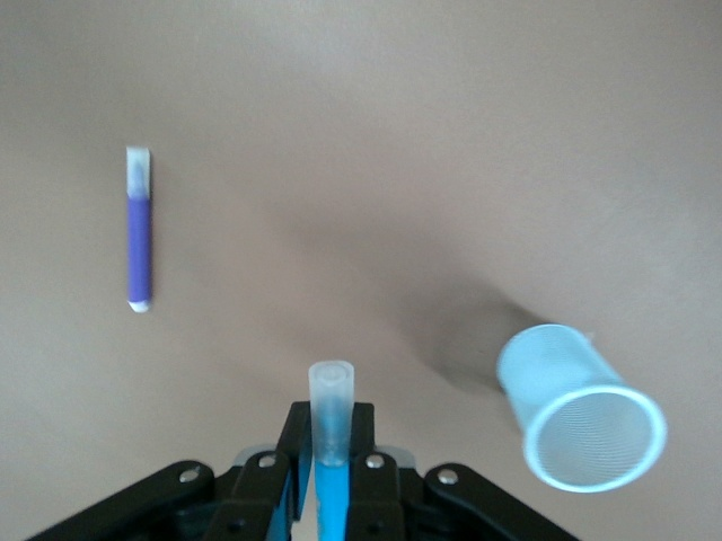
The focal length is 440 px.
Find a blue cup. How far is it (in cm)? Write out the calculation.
Location: (570, 395)
Endpoints: (526, 460), (613, 369)
Size in pixels = √((613 - 526)² + (460 - 369)²) = 126 px
Physical size ≈ 8.9 cm
Distance = focal length · physical size / size in pixels = 440 · 8.9 / 126 = 31.1 cm
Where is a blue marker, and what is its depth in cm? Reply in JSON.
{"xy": [329, 411], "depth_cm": 14.4}
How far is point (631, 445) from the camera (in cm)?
31.1
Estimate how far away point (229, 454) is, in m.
0.43
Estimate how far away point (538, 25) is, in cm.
29.5
